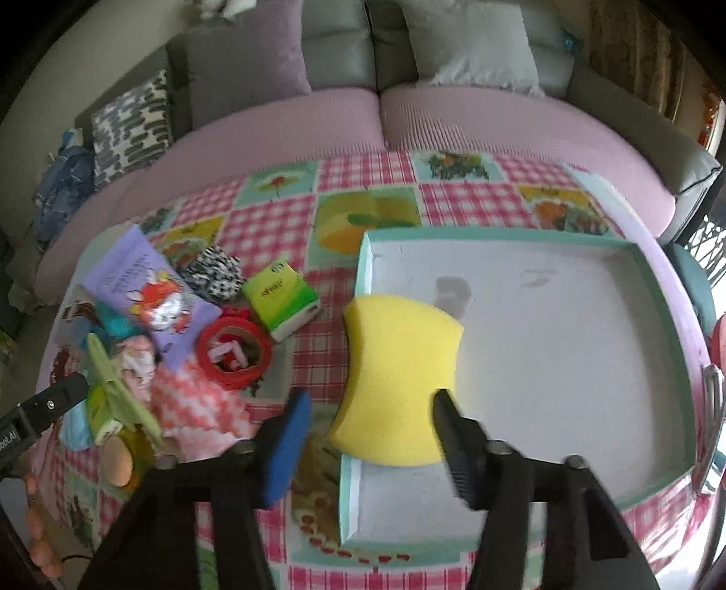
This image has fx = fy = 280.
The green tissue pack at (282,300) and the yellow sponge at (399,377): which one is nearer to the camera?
yellow sponge
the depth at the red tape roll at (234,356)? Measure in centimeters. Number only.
20.1
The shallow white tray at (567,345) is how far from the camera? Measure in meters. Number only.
0.179
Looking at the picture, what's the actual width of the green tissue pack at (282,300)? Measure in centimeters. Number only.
4.8
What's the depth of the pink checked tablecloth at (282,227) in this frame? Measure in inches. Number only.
11.4
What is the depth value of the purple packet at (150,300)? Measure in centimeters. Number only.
15.2
